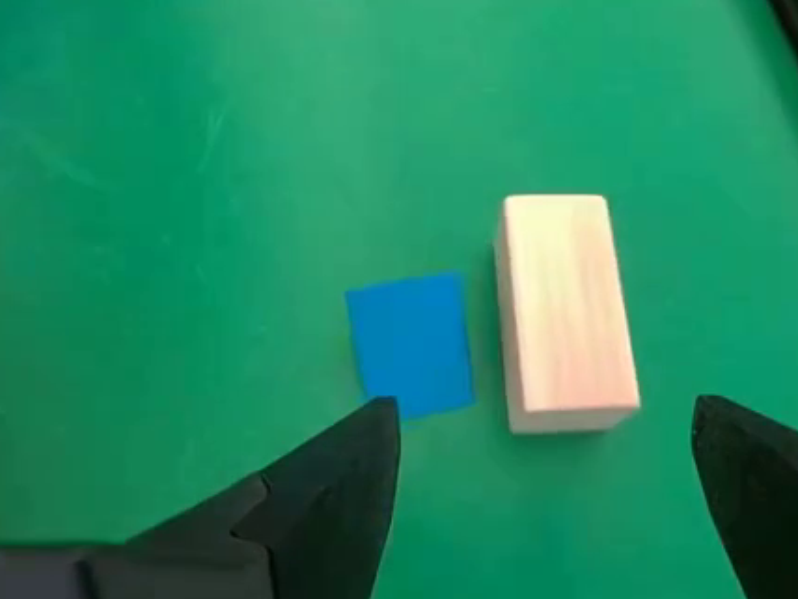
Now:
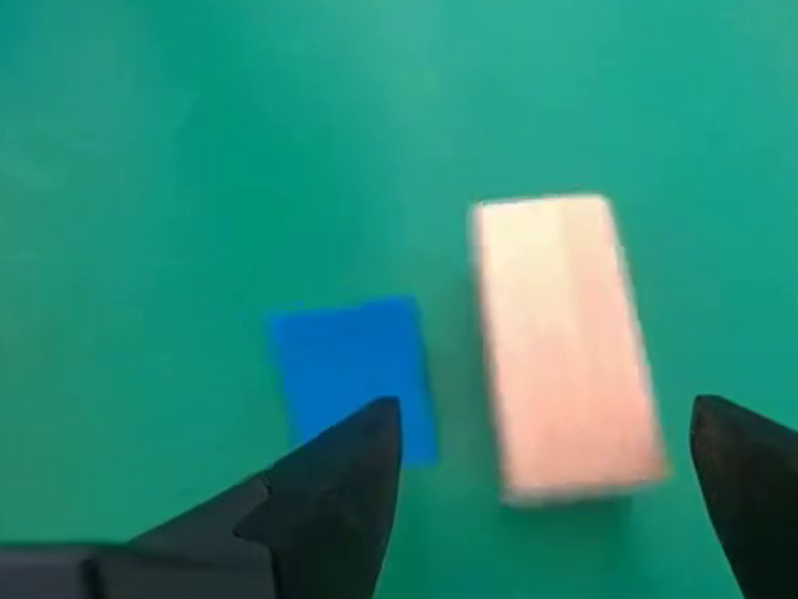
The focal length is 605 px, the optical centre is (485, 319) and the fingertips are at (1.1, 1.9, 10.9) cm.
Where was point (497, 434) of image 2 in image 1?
[514, 381]
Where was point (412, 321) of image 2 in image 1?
[455, 292]
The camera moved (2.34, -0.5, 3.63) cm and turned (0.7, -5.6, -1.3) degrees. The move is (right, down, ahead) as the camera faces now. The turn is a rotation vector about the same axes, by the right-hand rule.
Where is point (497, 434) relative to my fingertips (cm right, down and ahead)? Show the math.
Same point in image 1: (514, 381)
Lens distortion: small
With the camera's turn undone = (514, 381) rotated by (-0.7, 5.6, 1.3) degrees = (572, 390)
Disparity in x = 572 - 497 = 75 px
Pixels from centre = 572 - 485 = 87 px
Depth = (focal length · move right - pixels from centre · move ahead) / disparity = (605 · 2.34 - 87 · 3.63) / 75 = (1415.7 - 315.81) / 75 = 1099.89 / 75 = 14.7 cm
Right of the camera = (x - centre x) · depth / focal length = (497 - 485) · 14.7 / 605 = 0.3 cm
Down from the camera = (y - centre y) · depth / focal length = (434 - 319) · 14.7 / 605 = 2.8 cm
Offset = (right, down, depth) - fingertips = (0.3, 2.8, 14.7) - (1.1, 1.9, 10.9) = (-0.8, 0.9, 3.8) cm
Is that point where the fingertips would close? no
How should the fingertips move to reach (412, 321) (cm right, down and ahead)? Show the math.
Same point in image 1: (455, 292)
Lens distortion: small
With the camera's turn undone = (455, 292) rotated by (-0.7, 5.6, 1.3) degrees = (515, 299)
Disparity in x = 515 - 412 = 103 px
Pixels from centre = 515 - 485 = 30 px
Depth = (focal length · move right - pixels from centre · move ahead) / disparity = (605 · 2.34 - 30 · 3.63) / 103 = (1415.7 - 108.9) / 103 = 1306.8 / 103 = 12.7 cm
Right of the camera = (x - centre x) · depth / focal length = (412 - 485) · 12.7 / 605 = -1.5 cm
Down from the camera = (y - centre y) · depth / focal length = (321 - 319) · 12.7 / 605 = 0.0 cm
Offset = (right, down, depth) - fingertips = (-1.5, 0.0, 12.7) - (1.1, 1.9, 10.9) = (-2.6, -1.9, 1.8) cm
Is that point where the fingertips would close? no
